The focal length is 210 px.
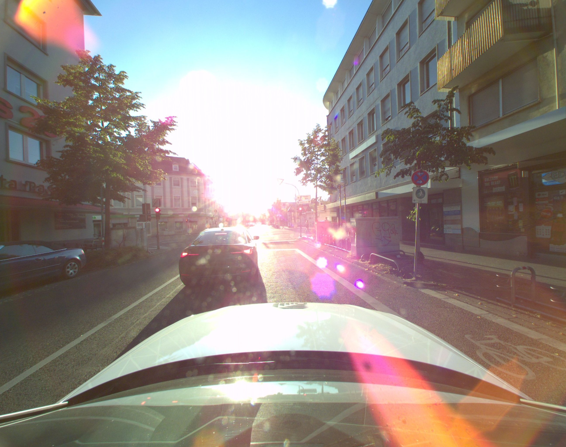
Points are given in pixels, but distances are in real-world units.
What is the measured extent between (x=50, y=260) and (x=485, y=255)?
47.7 ft

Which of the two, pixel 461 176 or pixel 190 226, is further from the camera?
pixel 190 226

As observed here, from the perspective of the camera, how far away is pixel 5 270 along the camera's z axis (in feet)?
17.2

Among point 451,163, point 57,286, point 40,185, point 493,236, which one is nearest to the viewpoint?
point 451,163

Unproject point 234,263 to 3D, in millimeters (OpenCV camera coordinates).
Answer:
(-1149, 896, 4665)

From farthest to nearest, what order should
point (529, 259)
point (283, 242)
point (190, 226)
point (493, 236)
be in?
point (190, 226), point (283, 242), point (493, 236), point (529, 259)

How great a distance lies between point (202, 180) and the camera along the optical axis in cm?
4149

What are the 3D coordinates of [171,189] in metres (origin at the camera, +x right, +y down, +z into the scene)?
(-20.99, -5.95, 38.68)

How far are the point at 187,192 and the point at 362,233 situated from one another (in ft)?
126

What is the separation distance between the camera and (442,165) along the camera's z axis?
20.6ft

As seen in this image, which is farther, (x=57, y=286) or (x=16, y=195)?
(x=16, y=195)

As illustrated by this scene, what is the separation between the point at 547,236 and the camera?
6680 mm

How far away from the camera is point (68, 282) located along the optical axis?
6.55 metres

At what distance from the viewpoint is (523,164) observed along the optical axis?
6.90 m

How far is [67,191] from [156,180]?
369cm

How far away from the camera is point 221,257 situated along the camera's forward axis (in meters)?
4.78

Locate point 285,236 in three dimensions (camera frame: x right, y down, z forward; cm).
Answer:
(-23, 161, 2475)

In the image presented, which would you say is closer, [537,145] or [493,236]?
[537,145]

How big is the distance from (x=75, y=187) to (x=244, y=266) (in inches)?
404

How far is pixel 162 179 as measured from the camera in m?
10.5

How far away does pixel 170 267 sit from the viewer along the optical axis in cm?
820

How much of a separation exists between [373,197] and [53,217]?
18026mm

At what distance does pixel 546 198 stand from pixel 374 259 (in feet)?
18.0
